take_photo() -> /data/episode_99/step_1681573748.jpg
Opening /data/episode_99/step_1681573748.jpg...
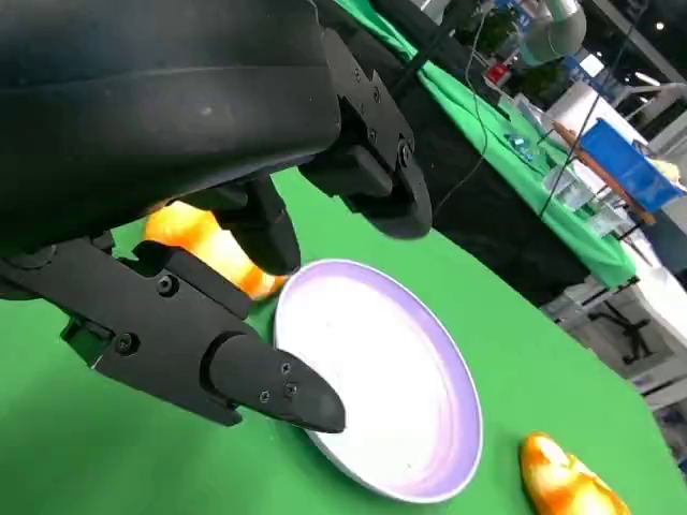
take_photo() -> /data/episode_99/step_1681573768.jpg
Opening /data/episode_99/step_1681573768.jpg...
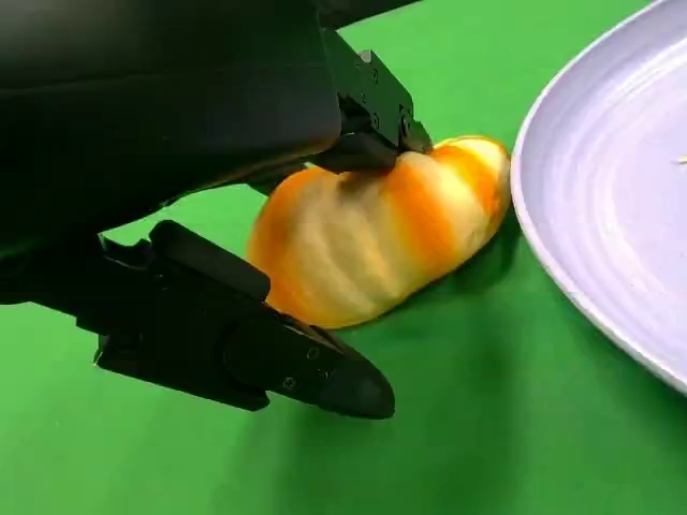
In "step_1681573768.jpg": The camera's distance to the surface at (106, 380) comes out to 22 cm.
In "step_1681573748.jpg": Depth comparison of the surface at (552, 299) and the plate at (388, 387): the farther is the surface at (552, 299).
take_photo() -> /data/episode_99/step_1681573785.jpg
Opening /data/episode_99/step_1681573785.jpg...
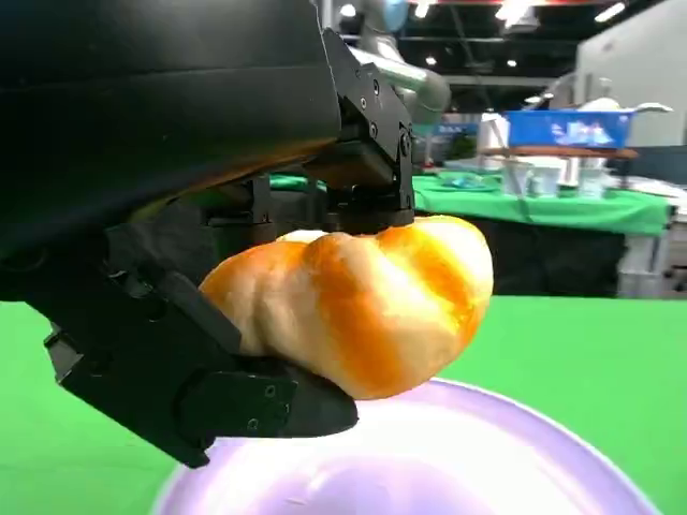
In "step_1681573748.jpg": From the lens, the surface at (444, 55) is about 105 cm away.
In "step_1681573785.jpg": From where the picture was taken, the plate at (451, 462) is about 22 cm away.
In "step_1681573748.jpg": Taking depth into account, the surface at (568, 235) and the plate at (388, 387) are 73 cm apart.
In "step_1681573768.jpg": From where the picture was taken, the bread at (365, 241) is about 14 cm away.
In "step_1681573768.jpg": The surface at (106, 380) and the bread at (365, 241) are 17 cm apart.
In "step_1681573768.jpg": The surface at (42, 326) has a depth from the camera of 30 cm.
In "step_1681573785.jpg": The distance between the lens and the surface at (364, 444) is 23 cm.
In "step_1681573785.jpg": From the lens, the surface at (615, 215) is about 77 cm away.
